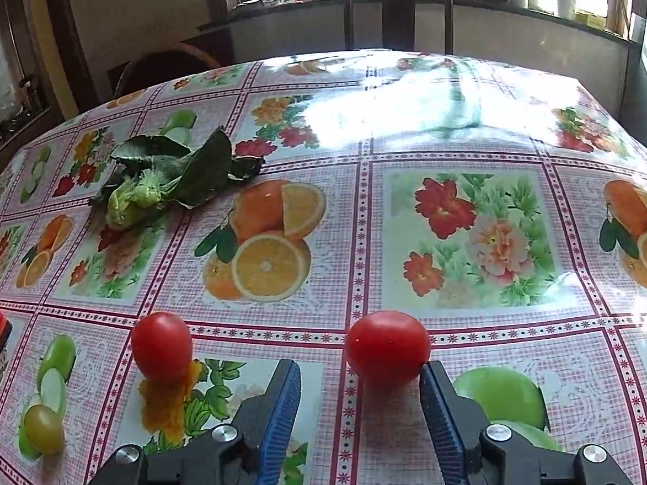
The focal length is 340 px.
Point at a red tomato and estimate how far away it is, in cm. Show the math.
Location: (385, 346)
Edges: (356, 373), (420, 322)
Span in the image = √((420 − 356)² + (373 − 322)²) = 82 px
True span ≈ 3.0 cm
Depth = focal length × true span / span in the image = 340 × 3.0 / 82 = 12.4 cm
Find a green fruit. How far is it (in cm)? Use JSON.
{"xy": [505, 393], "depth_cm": 12.3}
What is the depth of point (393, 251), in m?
0.18
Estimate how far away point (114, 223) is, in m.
0.20
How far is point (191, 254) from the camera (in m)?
0.19
